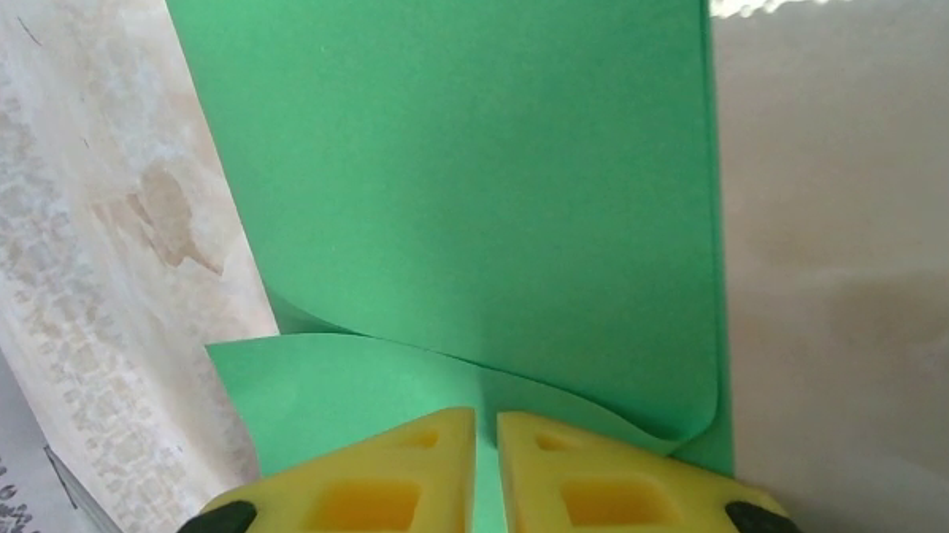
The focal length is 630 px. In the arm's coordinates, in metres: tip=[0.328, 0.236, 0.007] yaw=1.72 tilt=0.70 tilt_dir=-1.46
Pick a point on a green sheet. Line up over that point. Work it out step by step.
Green sheet: at (438, 11)
Spot straight below the gripper: (497, 433)
Gap right in the picture ≈ -0.006 m
Gap up in the picture ≈ 0.061 m
Picture right, in the arm's axes = (cos(yaw), sin(yaw)) = (cos(1.72), sin(1.72)) = (-0.149, 0.989)
Picture up, in the arm's axes = (-sin(yaw), cos(yaw)) = (-0.989, -0.149)
Move = gap right * picture right + gap up * picture up = -0.006 * (-0.149, 0.989) + 0.061 * (-0.989, -0.149) = (-0.059, -0.015) m
Target = tip + move = (0.328, 0.236) + (-0.059, -0.015) = (0.269, 0.221) m
Length of the move = sqrt((-0.059)^2 + (-0.015)^2) = 0.061 m
Lined up before moving (within 0.02 m)? 0.061 >= 0.02, so no
